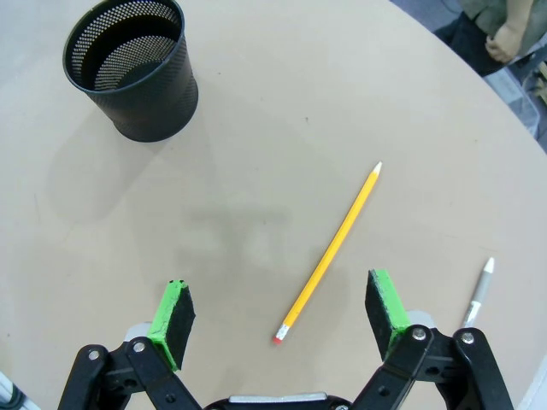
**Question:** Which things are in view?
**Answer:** In view are a black mesh pen holder, a yellow pencil, a grey pen, a tan table, two gripper fingers and part of a person.

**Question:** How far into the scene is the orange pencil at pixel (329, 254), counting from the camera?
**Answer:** The camera is 24.9 cm from the orange pencil at pixel (329, 254).

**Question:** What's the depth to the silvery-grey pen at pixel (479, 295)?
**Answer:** Roughly 26.6 cm.

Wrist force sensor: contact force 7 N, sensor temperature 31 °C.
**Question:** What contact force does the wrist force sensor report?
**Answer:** The wrist force sensor reports a contact force of 7 N.

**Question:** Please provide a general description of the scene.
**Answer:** The camera looks down on a light tan table with a curved edge, on which rest a black mesh cup, a yellow pencil and a grey pen. Two black gripper fingers with green edges extend into view from the bottom. Part of a person is visible beyond the table in the upper right corner.

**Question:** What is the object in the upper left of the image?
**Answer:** A black mesh pen holder.

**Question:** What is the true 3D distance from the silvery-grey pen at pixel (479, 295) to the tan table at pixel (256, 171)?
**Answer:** Estimated: 25.9 cm.

